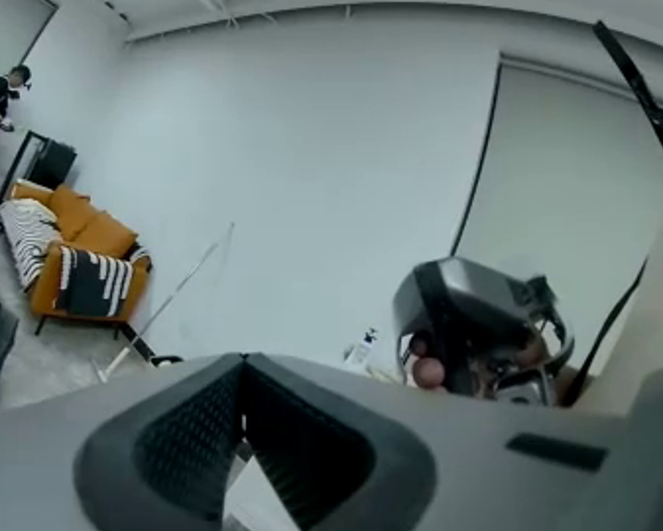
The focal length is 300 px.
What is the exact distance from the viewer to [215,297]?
5.392ft

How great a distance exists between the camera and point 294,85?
1.723 m

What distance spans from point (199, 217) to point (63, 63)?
9.818 ft

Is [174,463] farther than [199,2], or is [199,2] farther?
[199,2]

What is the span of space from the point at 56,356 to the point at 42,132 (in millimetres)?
2920

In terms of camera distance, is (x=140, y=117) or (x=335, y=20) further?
(x=140, y=117)

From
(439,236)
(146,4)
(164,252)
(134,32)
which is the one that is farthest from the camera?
(134,32)

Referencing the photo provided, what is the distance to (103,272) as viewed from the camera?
1.393 meters

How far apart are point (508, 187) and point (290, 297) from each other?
121.0cm

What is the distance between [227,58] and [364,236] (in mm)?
1881

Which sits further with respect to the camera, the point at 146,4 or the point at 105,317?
the point at 146,4

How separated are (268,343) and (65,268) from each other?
3.813ft

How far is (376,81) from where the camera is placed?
5.125 ft

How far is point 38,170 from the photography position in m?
1.954

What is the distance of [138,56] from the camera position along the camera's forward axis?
245.6 cm

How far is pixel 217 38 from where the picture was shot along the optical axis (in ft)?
6.718

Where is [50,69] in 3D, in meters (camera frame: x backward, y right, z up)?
(-1.920, -3.113, 2.222)

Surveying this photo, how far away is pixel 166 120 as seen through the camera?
6.711ft

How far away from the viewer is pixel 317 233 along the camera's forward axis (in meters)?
1.539

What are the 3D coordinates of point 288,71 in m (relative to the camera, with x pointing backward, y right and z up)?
(-1.750, -0.227, 1.302)

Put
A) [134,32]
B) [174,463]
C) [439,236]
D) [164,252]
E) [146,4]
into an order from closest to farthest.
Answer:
[174,463]
[439,236]
[164,252]
[146,4]
[134,32]

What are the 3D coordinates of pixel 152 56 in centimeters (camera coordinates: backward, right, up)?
(-235.2, -185.5, 231.8)

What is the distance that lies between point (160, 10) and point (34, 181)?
2.402 metres
